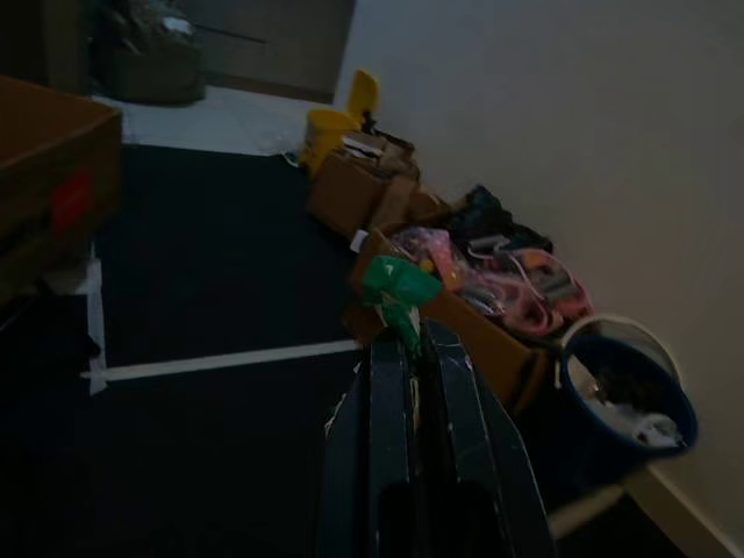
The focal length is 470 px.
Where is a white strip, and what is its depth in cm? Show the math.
Location: (223, 360)
Edges: (85, 377), (358, 345)
Size in pixels = √((358 − 85)² + (377 − 345)²) = 275 px
Real size ≈ 60.0 cm
Depth = focal length × real size ÷ size in pixels = 470 × 60.0 ÷ 275 = 102.5 cm
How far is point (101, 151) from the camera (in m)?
0.71
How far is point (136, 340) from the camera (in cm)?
103.6
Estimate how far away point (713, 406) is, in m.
0.94
